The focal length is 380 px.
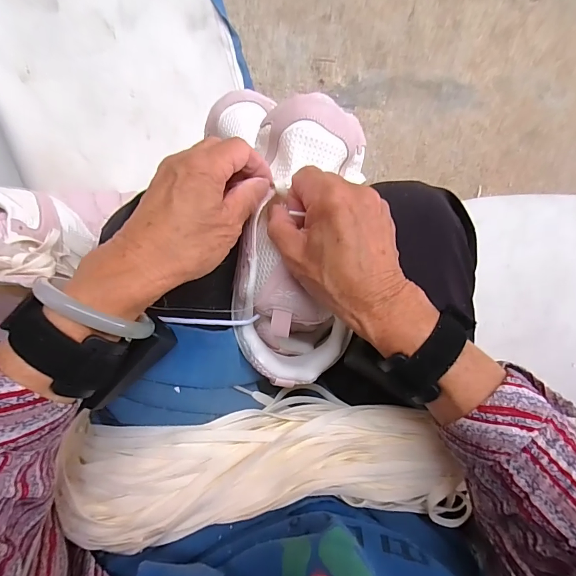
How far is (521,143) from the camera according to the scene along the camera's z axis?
0.814 metres

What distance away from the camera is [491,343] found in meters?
0.768

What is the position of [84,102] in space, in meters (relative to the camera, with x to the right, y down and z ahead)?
(-0.374, -0.341, 0.704)

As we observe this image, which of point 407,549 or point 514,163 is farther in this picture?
point 514,163

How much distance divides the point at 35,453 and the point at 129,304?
0.096 m

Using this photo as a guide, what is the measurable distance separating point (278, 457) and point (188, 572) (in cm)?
9.6

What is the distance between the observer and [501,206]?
78.4 cm

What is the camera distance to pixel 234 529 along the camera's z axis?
0.912 ft

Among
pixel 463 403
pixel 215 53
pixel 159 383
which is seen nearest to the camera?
pixel 463 403

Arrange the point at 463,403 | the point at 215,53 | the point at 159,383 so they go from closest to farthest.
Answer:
the point at 463,403 → the point at 159,383 → the point at 215,53

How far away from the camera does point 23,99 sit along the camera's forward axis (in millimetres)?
647

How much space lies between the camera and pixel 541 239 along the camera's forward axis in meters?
0.791

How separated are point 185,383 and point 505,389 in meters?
0.217

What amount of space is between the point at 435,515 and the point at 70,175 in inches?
26.22

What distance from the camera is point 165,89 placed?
740mm

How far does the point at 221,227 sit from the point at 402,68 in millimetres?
738

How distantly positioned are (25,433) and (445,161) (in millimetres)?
815

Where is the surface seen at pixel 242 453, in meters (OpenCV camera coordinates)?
(-0.035, 0.128, 0.296)

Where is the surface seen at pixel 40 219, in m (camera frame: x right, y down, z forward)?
(-0.271, -0.076, 0.419)

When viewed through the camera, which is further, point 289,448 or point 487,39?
point 487,39

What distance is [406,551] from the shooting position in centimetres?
24.0

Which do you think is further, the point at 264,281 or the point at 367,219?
the point at 264,281

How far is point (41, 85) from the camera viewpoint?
671 millimetres
